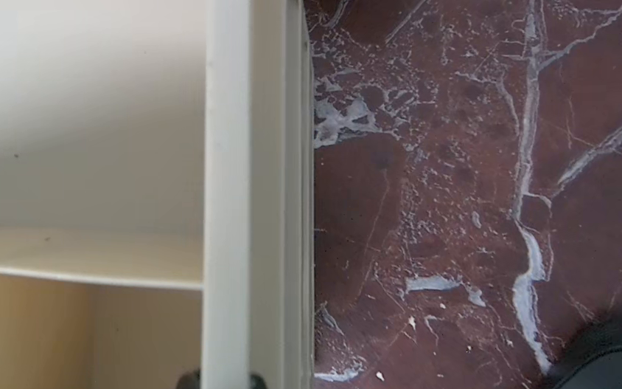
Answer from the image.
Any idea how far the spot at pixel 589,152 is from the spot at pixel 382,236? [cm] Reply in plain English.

Straight-line distance, the spot at pixel 589,152 to the spot at pixel 382,236: 14.0 centimeters.

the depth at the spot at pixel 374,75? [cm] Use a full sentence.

From where the picture was taken, the spot at pixel 374,75 is about 36.4 centimeters away.

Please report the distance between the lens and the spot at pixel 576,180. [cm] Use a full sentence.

The distance from the camera to the spot at pixel 576,180 comes out to 36.3 centimeters.

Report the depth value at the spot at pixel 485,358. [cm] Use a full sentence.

The distance from the camera to the spot at pixel 485,358 is 36.9 centimeters.

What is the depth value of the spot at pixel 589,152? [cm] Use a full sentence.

The spot at pixel 589,152 has a depth from the camera of 36.2 centimeters.

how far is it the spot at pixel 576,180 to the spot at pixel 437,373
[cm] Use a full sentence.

The direct distance between the spot at pixel 576,180 and the spot at pixel 437,373 works out to 14.8 centimeters.

